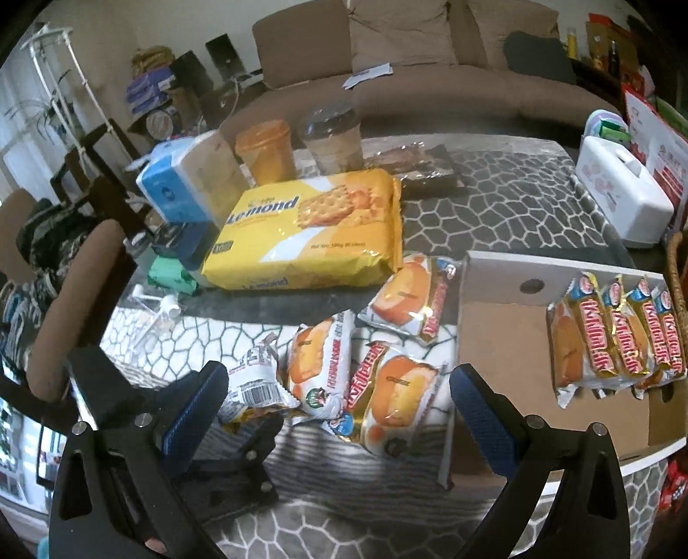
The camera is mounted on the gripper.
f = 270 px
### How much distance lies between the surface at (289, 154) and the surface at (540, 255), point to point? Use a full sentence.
The 3D distance between the surface at (289, 154) and the surface at (540, 255) comes to 350 millimetres.

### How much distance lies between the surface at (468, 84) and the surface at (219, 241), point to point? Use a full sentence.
The 3D distance between the surface at (468, 84) and the surface at (219, 241) comes to 1001 millimetres.

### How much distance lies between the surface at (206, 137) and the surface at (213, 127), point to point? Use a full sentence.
The 3D distance between the surface at (206, 137) and the surface at (213, 127) comes to 959 millimetres.

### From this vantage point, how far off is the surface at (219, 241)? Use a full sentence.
From where the picture was taken, the surface at (219, 241) is about 297 millimetres away.

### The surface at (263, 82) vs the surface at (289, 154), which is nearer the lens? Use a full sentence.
The nearer to the camera, of the surface at (263, 82) and the surface at (289, 154), is the surface at (289, 154).

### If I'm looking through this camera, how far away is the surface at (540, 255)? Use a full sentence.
The distance between the camera and the surface at (540, 255) comes out to 253 millimetres.

